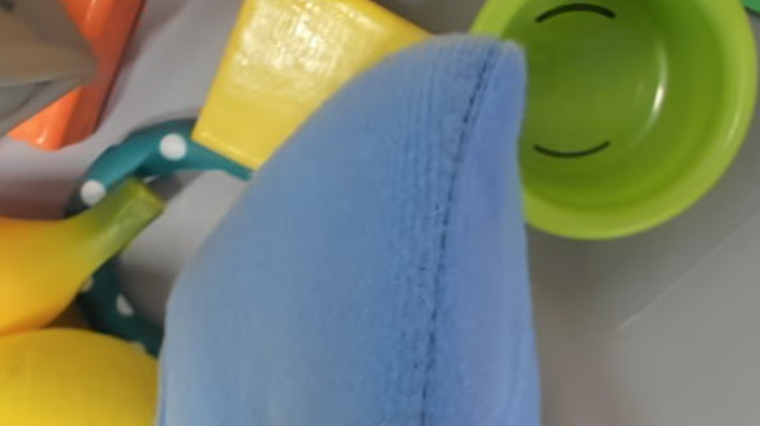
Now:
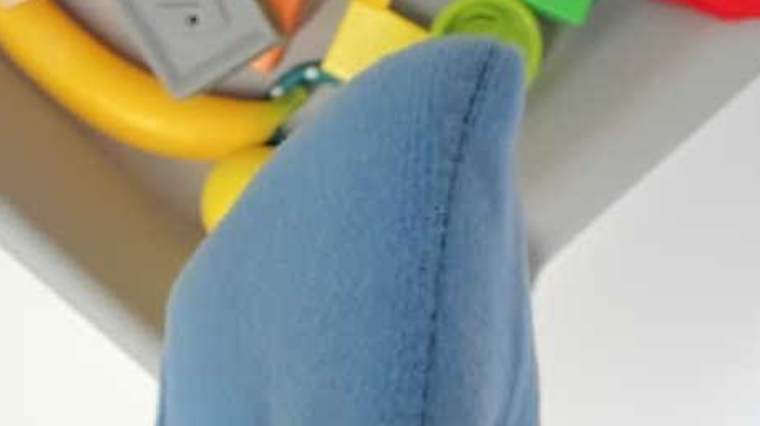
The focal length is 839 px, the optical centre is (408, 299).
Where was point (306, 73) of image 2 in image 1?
[163, 147]
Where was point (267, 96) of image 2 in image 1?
[74, 203]
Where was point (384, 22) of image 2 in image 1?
[334, 21]
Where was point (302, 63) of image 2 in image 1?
[155, 123]
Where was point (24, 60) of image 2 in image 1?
out of view
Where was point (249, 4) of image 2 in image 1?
out of view
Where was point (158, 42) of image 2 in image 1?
out of view
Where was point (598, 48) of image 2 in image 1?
out of view
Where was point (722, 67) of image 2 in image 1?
out of view
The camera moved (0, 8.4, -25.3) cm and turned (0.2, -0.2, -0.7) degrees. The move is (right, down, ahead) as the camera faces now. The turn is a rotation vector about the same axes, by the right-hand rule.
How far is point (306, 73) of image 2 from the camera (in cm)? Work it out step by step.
In image 1: (163, 147)
Lens distortion: small
Without the rotation = (163, 147) rotated by (-0.2, 0.2, 0.7) degrees = (168, 147)
Shift in x = 168 − 306 = -138 px
Pixels from centre = 168 − 408 = -240 px
Depth = (focal length × move right − pixels from centre × move ahead) / shift = (839 × 0 − (-240) × (-25.3)) / (-138) = (0 − 6072) / (-138) = -6072 / (-138) = 44.0 cm
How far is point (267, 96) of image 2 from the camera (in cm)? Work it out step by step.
In image 1: (74, 203)
Lens distortion: small
Without the rotation = (74, 203) rotated by (-0.2, 0.2, 0.7) degrees = (79, 202)
Shift in x = 79 − 267 = -188 px
Pixels from centre = 79 − 408 = -329 px
Depth = (focal length × move right − pixels from centre × move ahead) / shift = (839 × 0 − (-329) × (-25.3)) / (-188) = (0 − 8323.7) / (-188) = -8323.7 / (-188) = 44.3 cm
